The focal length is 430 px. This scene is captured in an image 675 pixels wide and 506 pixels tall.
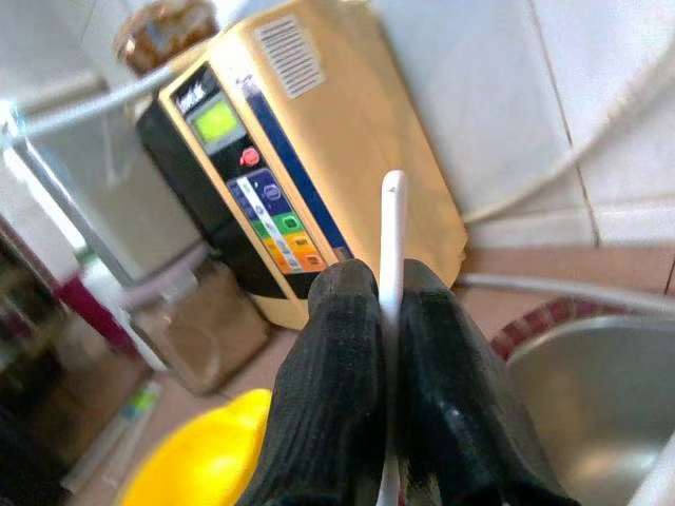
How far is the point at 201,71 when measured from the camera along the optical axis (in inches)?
11.90

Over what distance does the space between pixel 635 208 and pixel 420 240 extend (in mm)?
167

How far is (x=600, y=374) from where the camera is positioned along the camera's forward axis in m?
0.313

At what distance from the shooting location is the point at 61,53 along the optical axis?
2.616ft

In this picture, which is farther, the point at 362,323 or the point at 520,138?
the point at 520,138

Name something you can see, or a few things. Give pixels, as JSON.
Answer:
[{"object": "beige water machine", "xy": [307, 179]}]

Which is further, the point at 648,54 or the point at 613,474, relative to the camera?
the point at 613,474

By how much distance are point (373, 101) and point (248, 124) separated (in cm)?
9.9

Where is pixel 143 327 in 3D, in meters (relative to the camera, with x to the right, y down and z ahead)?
(-0.198, 0.080, 0.434)

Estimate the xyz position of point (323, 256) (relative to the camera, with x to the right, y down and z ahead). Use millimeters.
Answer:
(-10, 6, 343)

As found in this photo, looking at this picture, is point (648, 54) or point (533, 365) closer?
point (648, 54)

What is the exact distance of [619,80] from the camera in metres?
0.286

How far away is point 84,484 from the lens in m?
0.436

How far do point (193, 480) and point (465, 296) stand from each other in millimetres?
268

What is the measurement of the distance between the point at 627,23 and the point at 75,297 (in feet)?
2.332

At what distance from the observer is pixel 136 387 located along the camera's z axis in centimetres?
58.8

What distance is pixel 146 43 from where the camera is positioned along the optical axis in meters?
0.410

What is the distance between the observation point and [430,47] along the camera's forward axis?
1.179 feet
